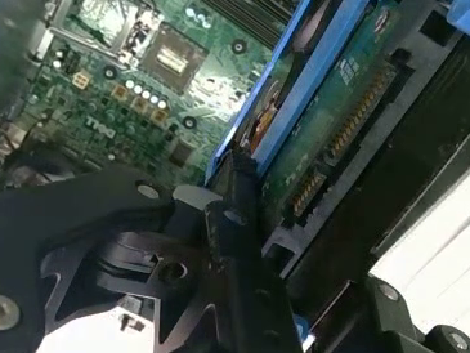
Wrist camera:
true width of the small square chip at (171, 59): 4 centimeters.
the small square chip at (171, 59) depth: 40 centimeters.
